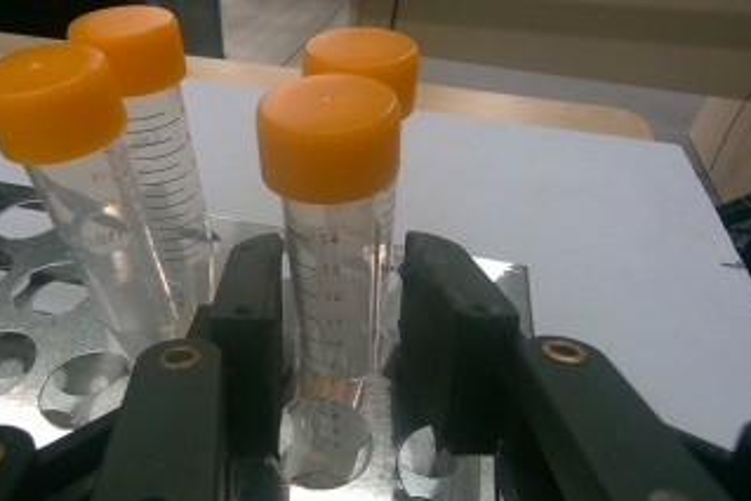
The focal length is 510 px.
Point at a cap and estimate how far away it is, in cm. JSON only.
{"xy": [48, 99], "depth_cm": 7.2}
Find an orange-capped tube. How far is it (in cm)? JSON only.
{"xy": [328, 116], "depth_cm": 6.9}
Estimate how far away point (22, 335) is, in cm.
11.1
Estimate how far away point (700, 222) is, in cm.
27.0
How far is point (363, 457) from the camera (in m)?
0.091
